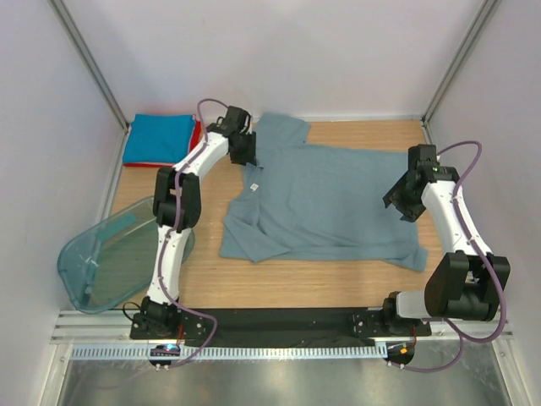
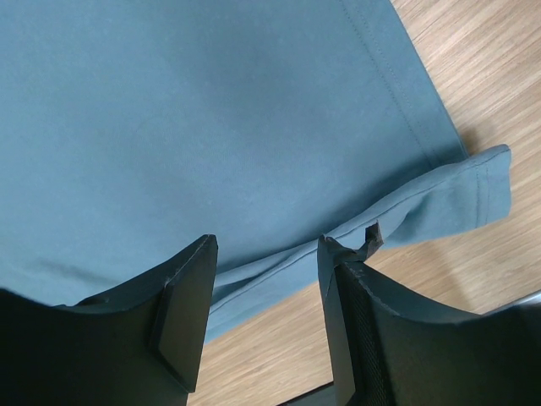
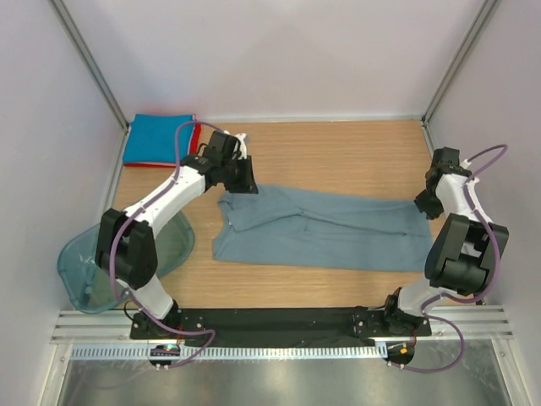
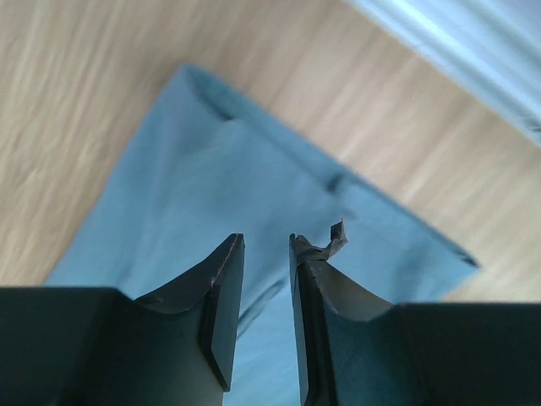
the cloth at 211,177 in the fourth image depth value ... 20.8 cm
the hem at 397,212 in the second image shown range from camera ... 24.1 cm
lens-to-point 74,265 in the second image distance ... 33.5 cm
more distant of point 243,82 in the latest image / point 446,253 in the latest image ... Point 446,253 in the latest image
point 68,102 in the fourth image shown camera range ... 18.9 cm
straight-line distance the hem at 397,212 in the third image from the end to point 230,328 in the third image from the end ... 21.6 cm
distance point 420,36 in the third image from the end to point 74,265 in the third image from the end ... 36.2 cm
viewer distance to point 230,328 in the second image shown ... 35.1 cm
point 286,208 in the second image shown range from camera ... 27.3 cm
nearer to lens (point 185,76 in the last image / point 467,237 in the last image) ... Point 185,76 in the last image
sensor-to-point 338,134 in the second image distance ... 23.9 cm
